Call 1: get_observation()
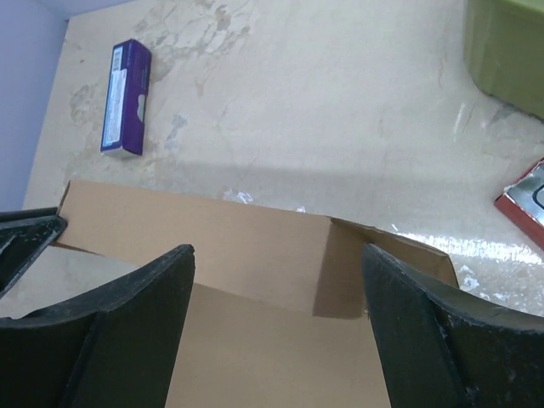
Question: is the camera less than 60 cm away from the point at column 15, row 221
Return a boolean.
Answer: True

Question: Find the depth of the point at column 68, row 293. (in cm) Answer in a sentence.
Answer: The estimated depth of the point at column 68, row 293 from the camera is 54.3 cm.

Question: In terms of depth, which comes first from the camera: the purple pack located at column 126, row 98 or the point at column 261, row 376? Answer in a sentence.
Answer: When the purple pack located at column 126, row 98 and the point at column 261, row 376 are compared by distance to the camera, the closer is the point at column 261, row 376.

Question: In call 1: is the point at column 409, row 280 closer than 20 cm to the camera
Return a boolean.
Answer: True

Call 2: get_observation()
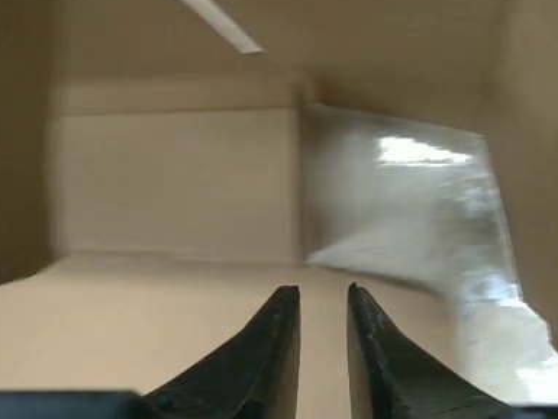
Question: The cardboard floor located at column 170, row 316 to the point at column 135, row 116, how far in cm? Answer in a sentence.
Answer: The straight-line distance between the cardboard floor located at column 170, row 316 and the point at column 135, row 116 is 8.1 cm.

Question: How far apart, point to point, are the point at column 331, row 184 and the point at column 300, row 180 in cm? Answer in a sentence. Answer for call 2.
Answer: The distance from the point at column 331, row 184 to the point at column 300, row 180 is 1.2 cm.

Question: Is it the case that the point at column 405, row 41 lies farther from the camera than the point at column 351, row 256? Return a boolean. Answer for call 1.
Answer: True

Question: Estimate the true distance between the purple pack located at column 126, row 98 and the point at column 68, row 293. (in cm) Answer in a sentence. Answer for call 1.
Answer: The distance separating the purple pack located at column 126, row 98 and the point at column 68, row 293 is roughly 33.0 cm.

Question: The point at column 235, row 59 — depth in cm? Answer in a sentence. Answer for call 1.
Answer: The image puts the point at column 235, row 59 at a depth of 48.7 cm.

